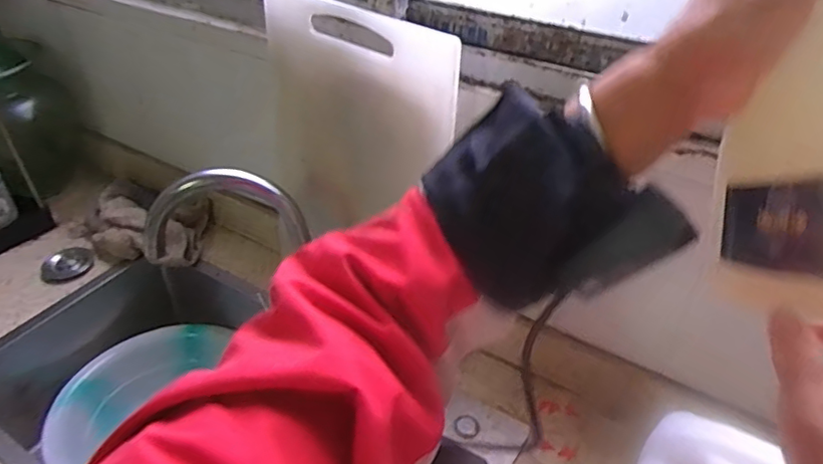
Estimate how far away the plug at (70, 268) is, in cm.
99.5
